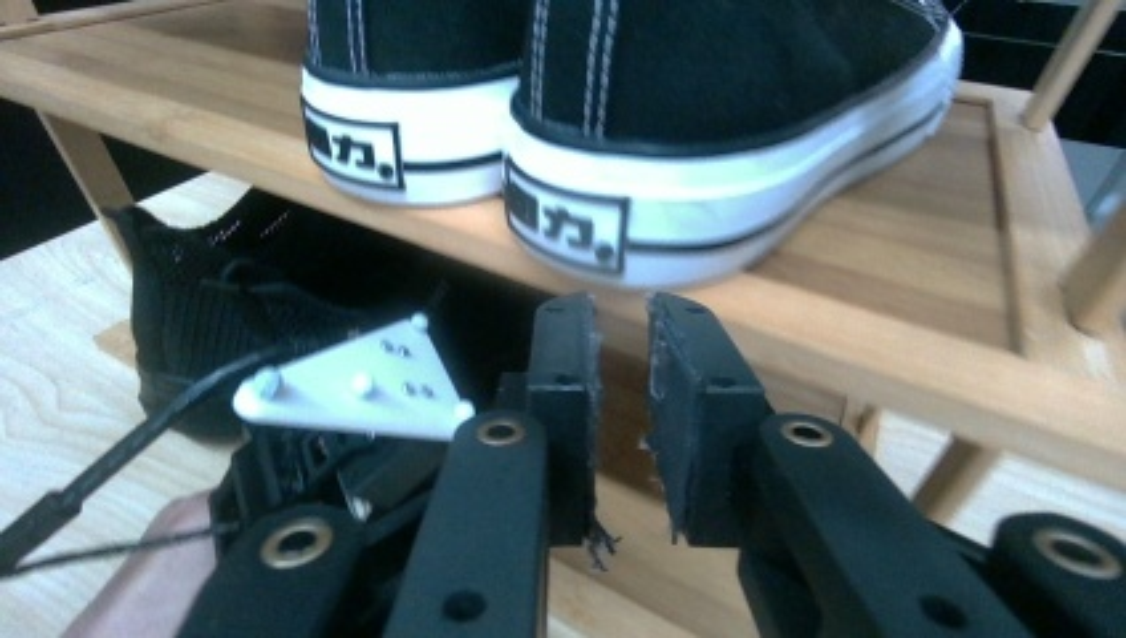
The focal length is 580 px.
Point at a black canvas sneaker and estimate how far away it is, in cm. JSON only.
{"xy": [710, 110], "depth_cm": 12.3}
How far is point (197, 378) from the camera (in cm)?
28.9
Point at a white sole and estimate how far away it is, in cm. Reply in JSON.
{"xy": [404, 144], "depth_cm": 15.6}
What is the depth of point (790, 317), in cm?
12.8
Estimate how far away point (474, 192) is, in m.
0.167
